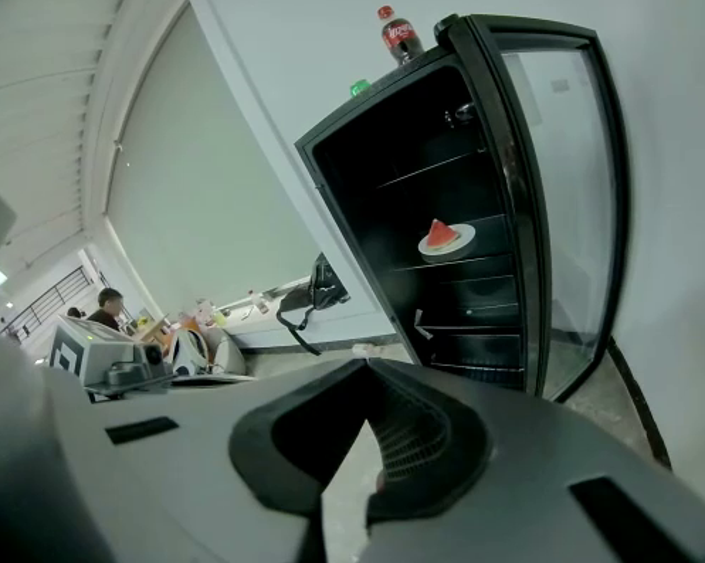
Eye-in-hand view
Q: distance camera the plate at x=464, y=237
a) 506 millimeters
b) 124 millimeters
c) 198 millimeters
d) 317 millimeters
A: a
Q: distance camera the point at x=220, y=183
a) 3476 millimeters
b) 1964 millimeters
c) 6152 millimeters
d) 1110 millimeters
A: d
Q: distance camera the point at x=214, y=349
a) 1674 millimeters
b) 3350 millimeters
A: a
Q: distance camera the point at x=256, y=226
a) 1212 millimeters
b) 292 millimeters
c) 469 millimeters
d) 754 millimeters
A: a
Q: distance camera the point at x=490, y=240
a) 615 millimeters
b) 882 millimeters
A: a
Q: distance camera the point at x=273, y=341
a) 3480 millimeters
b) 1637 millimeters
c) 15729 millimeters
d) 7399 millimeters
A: b
